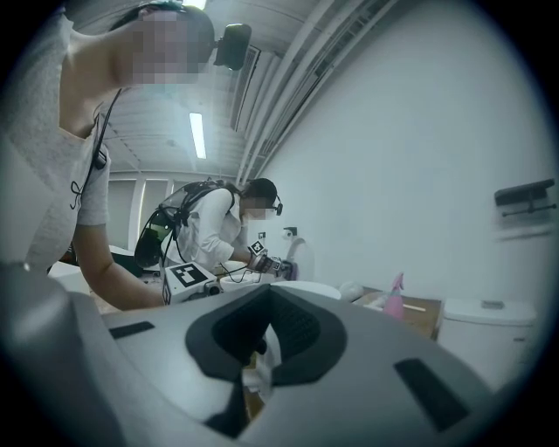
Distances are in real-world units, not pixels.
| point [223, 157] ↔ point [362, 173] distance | 284.6 cm |
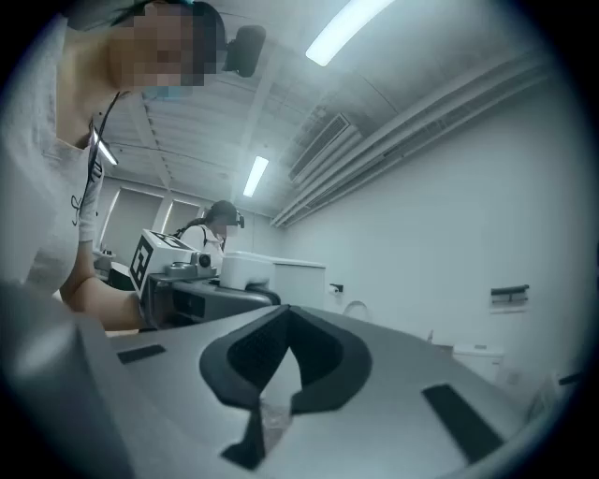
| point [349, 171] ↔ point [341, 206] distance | 59.5 cm |
